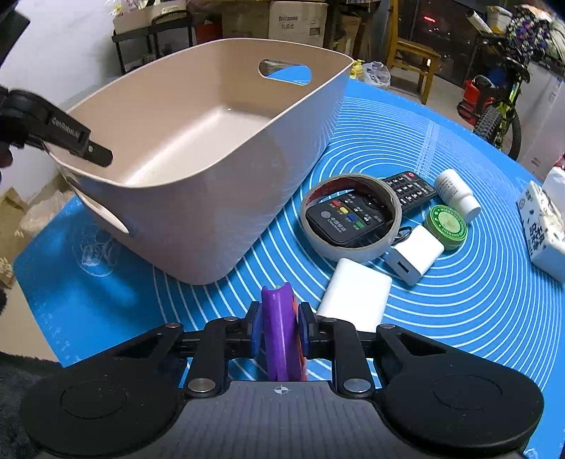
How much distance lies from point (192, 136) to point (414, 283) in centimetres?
32.3

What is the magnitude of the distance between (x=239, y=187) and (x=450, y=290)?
0.21 meters

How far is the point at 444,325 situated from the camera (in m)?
0.19

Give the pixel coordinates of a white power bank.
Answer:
[357, 293]

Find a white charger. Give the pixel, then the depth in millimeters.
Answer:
(413,254), 206 millimeters

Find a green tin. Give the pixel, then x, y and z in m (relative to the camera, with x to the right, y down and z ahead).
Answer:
[446, 222], at (0.174, -0.028, 0.236)

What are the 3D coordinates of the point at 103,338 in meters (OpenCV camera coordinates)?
(-0.146, 0.074, 0.172)

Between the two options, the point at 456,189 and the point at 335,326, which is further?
the point at 456,189

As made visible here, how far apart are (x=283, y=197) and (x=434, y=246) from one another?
0.478 feet

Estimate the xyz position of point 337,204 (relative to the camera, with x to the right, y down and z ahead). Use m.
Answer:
(0.051, -0.040, 0.234)

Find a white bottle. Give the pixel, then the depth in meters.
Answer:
(455, 192), 0.249 meters

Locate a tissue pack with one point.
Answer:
(540, 230)

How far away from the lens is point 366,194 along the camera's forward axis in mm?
246

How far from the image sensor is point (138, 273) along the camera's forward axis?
0.687 ft

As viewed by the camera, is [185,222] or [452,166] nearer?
[185,222]

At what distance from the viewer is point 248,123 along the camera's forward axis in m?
0.35

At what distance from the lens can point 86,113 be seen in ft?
0.59

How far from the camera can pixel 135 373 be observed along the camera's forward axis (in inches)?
2.20

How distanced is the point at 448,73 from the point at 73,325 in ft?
11.69

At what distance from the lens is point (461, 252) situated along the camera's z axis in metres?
0.24

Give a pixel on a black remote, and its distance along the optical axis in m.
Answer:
(346, 222), 0.220 m

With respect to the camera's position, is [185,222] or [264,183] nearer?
[185,222]

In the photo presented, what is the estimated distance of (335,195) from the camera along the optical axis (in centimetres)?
25.7
